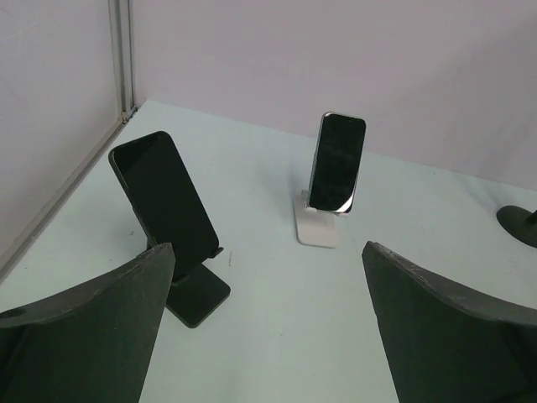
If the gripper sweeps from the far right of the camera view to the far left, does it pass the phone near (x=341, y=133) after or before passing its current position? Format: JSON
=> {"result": "before"}
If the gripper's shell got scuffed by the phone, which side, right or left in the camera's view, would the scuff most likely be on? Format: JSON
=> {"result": "right"}
